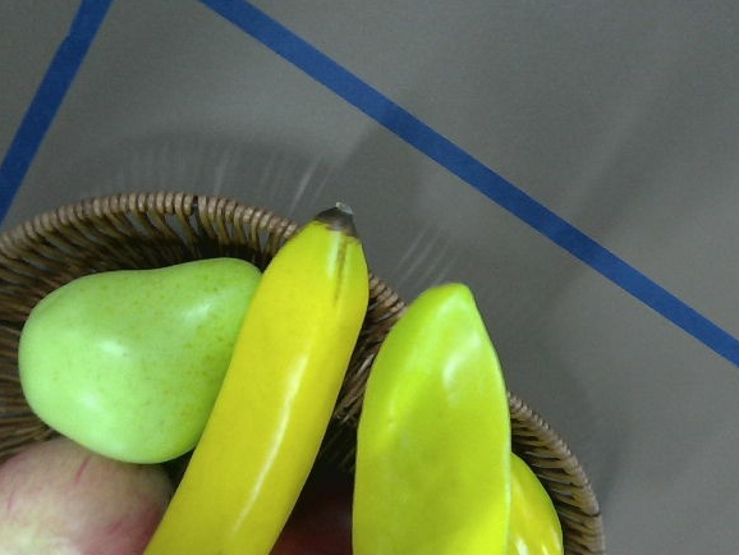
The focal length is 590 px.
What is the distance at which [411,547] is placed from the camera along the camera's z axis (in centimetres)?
13.1

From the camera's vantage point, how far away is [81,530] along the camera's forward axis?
215 millimetres

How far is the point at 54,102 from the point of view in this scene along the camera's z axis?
24.0cm

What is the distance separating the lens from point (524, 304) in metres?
0.267

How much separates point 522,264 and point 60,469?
0.205m

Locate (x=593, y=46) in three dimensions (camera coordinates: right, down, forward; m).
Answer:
(0.090, -0.093, 0.236)

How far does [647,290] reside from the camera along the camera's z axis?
26.6 cm

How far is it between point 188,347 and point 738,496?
0.925 ft

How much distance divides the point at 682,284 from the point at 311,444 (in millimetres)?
182

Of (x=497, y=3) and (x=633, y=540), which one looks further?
(x=633, y=540)

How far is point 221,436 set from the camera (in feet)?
0.645

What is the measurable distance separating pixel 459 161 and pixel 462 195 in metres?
0.014

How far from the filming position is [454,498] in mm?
131

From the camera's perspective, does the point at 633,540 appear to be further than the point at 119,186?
Yes

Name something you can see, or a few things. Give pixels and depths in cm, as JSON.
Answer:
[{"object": "pear", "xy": [122, 353], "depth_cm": 19.7}]

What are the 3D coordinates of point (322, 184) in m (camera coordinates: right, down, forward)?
(-0.020, -0.039, 0.251)

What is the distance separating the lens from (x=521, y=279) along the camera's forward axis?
26.4 centimetres

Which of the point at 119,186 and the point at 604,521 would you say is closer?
the point at 119,186
